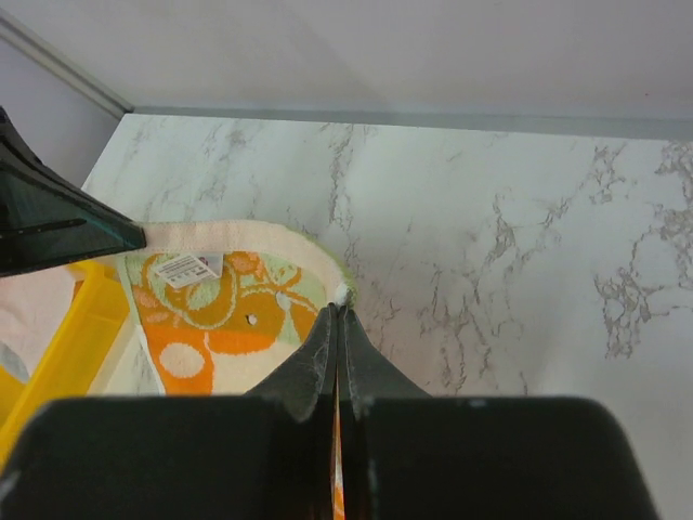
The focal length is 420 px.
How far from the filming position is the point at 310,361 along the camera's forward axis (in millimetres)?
97

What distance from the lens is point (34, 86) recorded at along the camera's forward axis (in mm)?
638

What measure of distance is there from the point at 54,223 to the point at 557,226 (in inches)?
12.27

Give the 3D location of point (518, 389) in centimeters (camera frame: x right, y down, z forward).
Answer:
(10.1, 7.5, 24.5)

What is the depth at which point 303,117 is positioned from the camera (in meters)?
0.446

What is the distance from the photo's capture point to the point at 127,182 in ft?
1.942

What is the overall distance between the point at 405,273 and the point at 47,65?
659 mm

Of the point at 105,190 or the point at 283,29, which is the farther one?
the point at 105,190

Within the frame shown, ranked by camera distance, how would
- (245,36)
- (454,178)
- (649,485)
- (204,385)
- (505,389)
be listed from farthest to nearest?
(245,36), (454,178), (204,385), (505,389), (649,485)

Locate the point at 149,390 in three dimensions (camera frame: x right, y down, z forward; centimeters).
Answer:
(-18.6, 12.4, 40.3)

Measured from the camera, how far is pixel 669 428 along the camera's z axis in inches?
8.07

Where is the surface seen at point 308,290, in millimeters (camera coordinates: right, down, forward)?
(-20, 16, 236)

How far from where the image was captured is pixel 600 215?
259mm

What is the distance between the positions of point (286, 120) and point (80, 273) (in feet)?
0.890

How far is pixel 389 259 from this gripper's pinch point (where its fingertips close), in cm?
18.0

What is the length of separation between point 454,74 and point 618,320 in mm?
199

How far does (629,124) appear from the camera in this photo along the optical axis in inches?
10.73

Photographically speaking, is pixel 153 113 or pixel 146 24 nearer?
pixel 146 24

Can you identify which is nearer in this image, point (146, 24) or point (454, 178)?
point (454, 178)

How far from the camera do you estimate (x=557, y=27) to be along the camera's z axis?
0.238 meters

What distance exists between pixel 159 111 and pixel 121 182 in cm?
12.8

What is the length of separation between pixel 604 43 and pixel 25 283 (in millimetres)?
659

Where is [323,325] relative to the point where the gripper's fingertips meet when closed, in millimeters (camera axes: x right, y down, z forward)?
(-4, -2, -23)

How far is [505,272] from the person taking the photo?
0.275 metres

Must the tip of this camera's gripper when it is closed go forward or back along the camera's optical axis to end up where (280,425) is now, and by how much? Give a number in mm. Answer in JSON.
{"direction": "back", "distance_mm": 110}

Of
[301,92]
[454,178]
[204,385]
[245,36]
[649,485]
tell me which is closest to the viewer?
[649,485]

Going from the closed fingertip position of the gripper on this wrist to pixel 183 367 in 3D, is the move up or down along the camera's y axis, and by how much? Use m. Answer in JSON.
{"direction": "down", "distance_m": 0.050}
